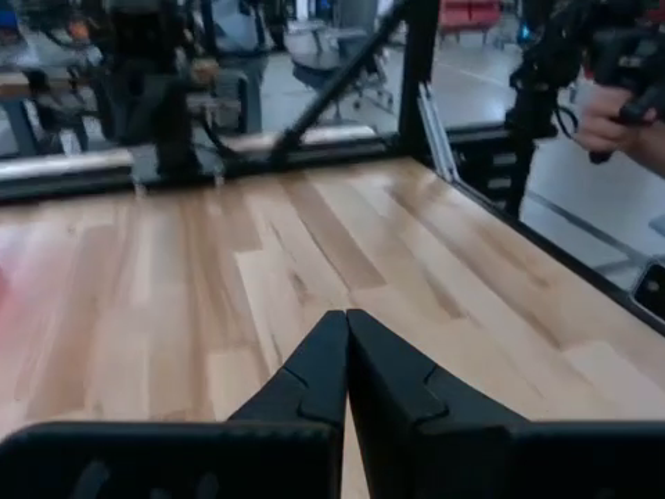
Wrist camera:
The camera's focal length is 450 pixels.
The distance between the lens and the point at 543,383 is 33.2 cm.
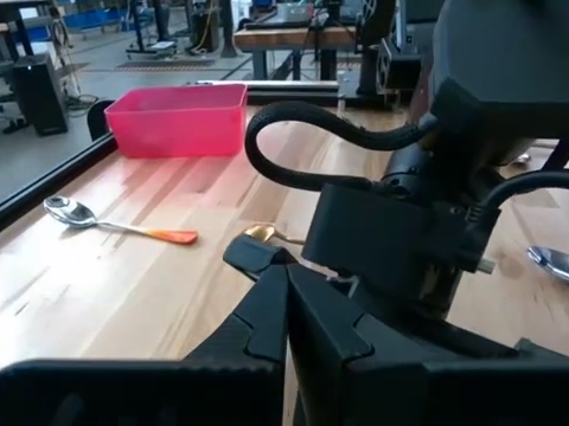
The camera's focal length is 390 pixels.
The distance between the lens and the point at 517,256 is 32.7 cm.
